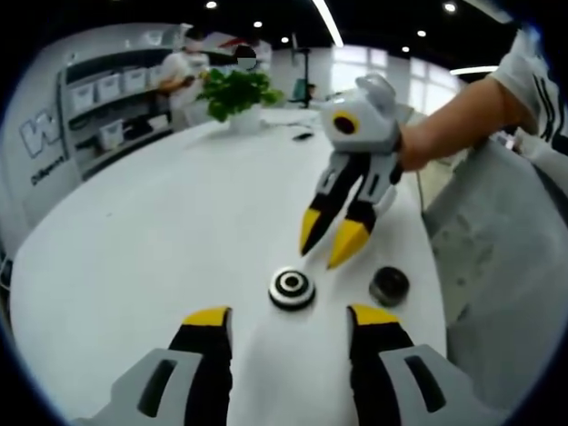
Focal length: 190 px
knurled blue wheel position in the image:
not visible
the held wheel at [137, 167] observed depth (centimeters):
no held wheel in this image
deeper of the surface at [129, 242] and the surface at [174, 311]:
surface at [129, 242]
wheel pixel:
[292, 289]
